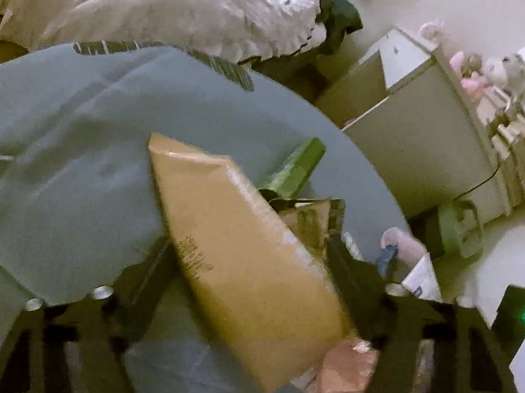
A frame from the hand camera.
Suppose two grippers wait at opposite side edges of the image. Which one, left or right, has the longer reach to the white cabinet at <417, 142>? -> Left.
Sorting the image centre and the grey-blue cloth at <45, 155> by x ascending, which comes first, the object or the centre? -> The object.
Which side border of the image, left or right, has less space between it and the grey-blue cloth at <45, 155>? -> Left.
